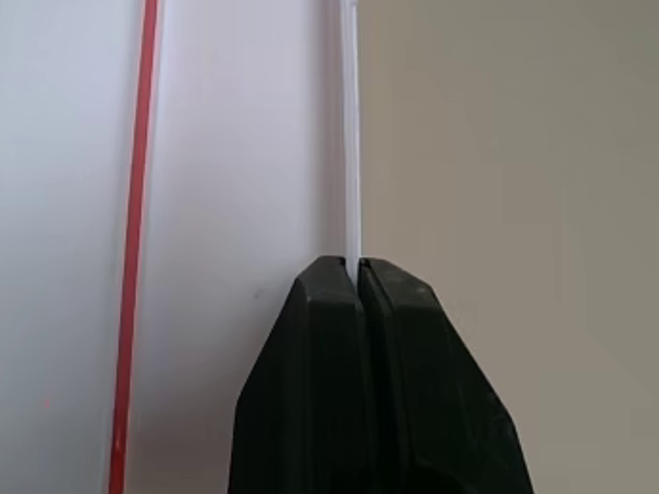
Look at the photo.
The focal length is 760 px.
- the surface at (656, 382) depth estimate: 0.124 m
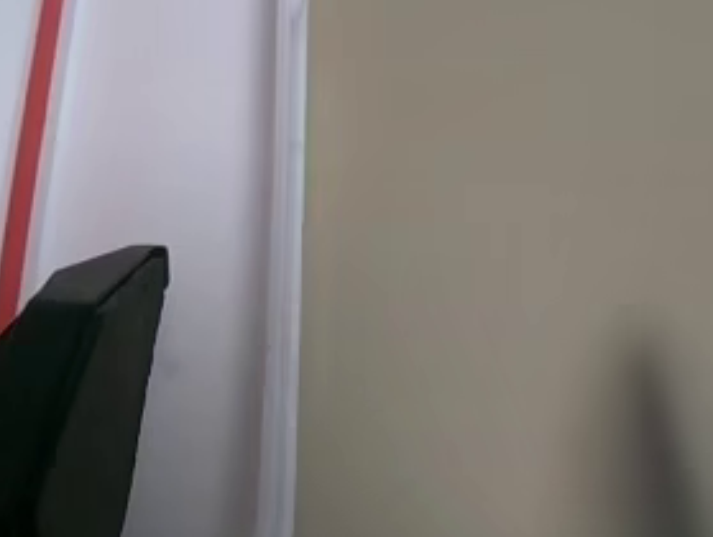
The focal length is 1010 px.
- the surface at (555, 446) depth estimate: 0.131 m
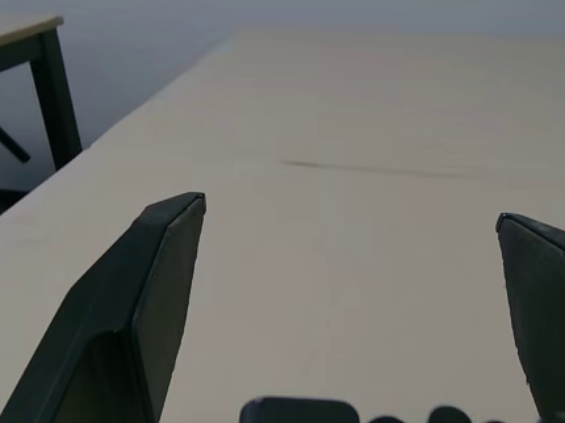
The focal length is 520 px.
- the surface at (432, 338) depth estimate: 0.255 m
